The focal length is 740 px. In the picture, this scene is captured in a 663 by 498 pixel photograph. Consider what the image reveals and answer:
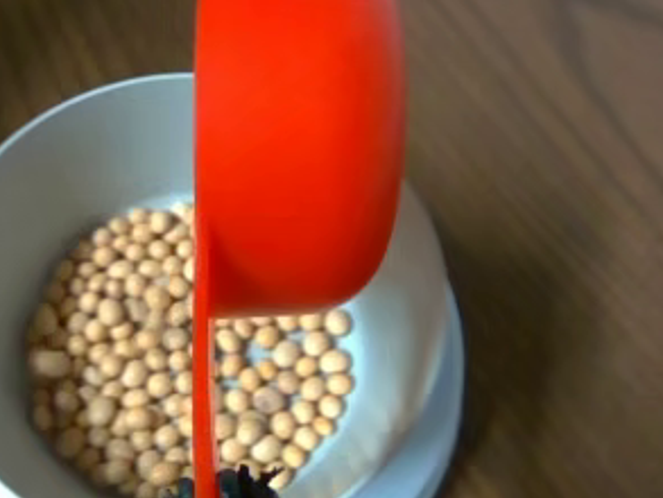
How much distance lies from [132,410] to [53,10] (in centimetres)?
20.3

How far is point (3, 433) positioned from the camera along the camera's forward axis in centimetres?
16.0

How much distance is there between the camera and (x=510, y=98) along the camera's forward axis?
1.010 feet

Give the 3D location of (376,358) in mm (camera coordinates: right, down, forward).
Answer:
(11, 28, 191)

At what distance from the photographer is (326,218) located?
109 millimetres

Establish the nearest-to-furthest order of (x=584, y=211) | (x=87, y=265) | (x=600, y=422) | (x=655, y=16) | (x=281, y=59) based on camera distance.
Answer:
(x=281, y=59) → (x=87, y=265) → (x=600, y=422) → (x=584, y=211) → (x=655, y=16)

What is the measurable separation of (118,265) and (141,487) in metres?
0.062

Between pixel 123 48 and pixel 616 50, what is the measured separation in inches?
7.88

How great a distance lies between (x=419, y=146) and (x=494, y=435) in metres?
0.112

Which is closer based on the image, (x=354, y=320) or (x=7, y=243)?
(x=7, y=243)

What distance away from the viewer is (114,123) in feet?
0.630

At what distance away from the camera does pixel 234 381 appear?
190 mm

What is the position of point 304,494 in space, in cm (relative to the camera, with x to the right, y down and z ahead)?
(-0.6, 5.7, 16.8)

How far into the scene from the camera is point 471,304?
0.264m

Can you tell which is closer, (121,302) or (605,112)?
(121,302)

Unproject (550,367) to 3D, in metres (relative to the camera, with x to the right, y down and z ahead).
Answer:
(0.071, 0.040, 0.257)

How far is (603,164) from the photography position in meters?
0.298

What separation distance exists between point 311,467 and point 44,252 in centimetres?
9.3

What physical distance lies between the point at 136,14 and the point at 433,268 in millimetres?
203

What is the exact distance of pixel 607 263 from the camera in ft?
0.912

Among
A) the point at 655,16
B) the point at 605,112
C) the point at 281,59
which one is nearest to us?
the point at 281,59

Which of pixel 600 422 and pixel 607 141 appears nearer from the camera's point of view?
pixel 600 422

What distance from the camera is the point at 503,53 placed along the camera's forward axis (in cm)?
31.8
